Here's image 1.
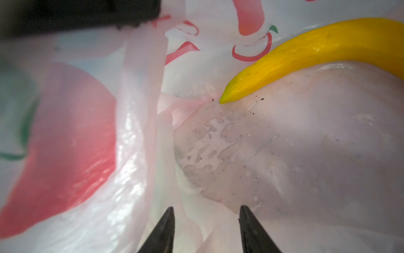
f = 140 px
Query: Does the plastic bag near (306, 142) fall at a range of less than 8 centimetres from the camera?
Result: No.
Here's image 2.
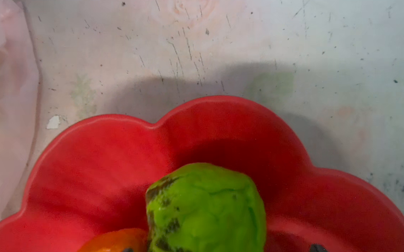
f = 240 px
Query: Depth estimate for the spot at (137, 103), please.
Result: 19.3 centimetres.
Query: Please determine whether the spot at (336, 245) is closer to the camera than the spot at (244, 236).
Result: No.
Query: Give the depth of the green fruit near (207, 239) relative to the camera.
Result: 10.7 centimetres.
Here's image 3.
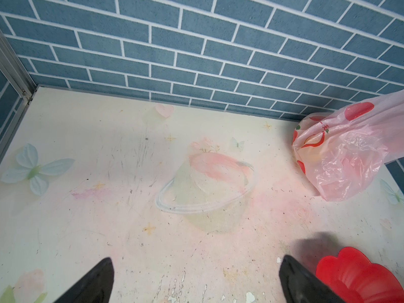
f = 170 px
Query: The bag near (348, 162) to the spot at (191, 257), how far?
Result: 45.5 centimetres.
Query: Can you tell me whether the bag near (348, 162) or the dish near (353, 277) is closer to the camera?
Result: The dish.
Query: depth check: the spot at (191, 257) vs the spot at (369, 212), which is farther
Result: The spot at (369, 212).
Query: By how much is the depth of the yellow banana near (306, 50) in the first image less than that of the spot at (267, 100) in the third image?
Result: 43.7 centimetres.
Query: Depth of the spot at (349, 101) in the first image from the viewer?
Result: 14.7 centimetres.
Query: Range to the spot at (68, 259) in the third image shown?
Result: 27.4 centimetres.
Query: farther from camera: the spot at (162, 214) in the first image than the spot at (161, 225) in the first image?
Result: Yes.
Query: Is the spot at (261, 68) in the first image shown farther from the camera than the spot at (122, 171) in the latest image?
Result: No.
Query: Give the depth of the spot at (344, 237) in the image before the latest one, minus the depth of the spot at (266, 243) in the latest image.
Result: -25.2 centimetres.
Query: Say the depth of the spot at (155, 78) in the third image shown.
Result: 46.9 centimetres.
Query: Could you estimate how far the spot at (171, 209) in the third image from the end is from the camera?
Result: 9.3 centimetres.
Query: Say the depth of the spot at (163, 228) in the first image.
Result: 7.3 centimetres.
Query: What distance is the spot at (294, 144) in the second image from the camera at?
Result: 12.2 centimetres.
